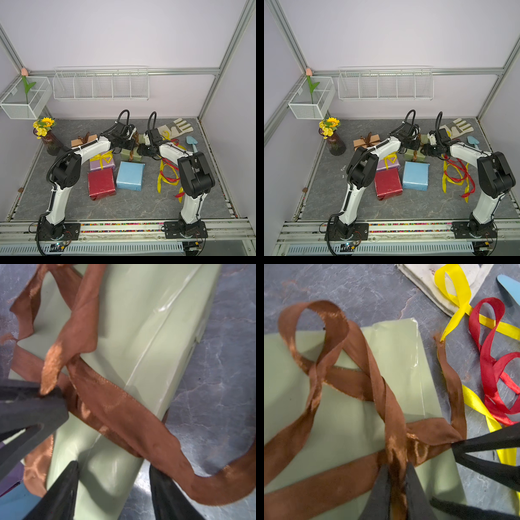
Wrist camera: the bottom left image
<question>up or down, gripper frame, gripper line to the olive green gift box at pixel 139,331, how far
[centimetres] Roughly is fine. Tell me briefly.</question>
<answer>Target offset 8 centimetres up.</answer>
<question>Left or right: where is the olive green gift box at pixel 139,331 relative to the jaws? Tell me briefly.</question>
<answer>Right, as far as I can tell.</answer>
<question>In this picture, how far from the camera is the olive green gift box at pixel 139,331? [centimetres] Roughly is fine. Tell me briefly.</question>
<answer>Estimated at 8 centimetres.</answer>
